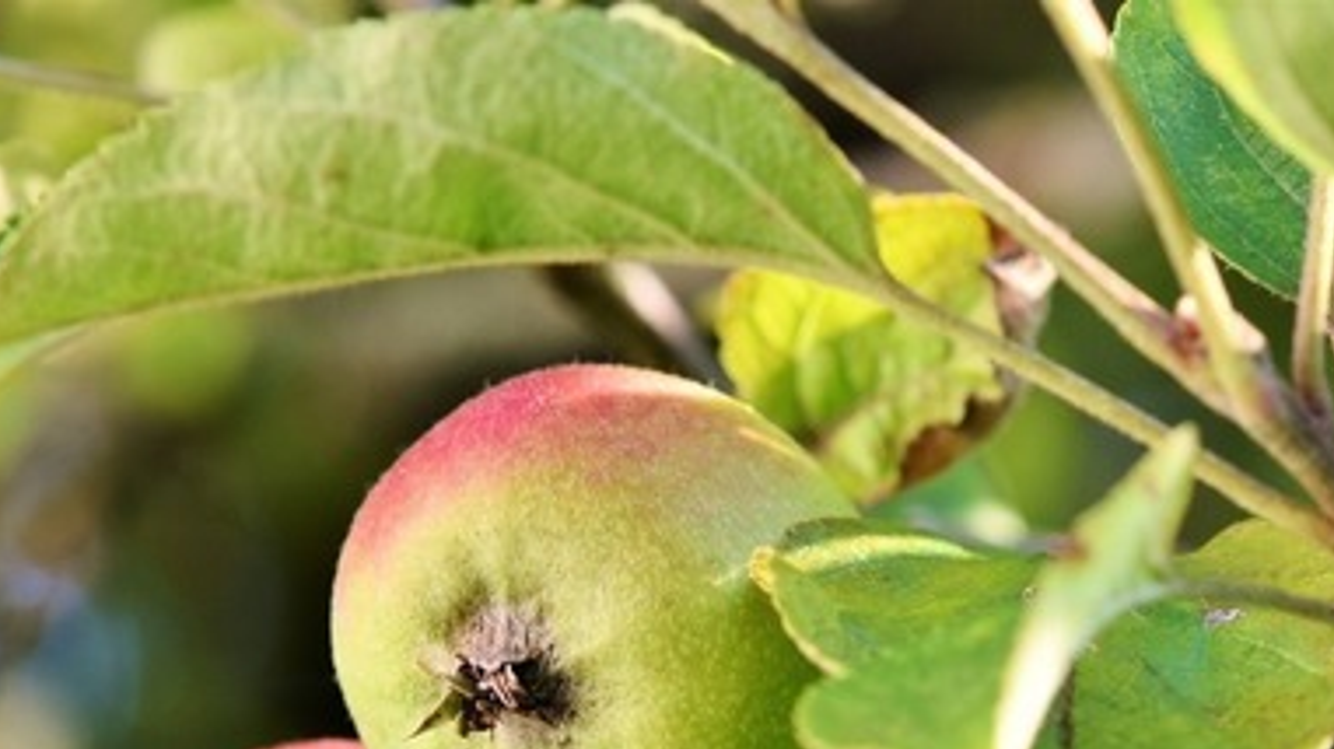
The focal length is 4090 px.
Guess how far the green leaf @ (x=1108, y=733) is from the lens.
=> It's 0.310 m away.
depth of the apple calyx @ (x=505, y=684)
=> It's about 0.319 m away.
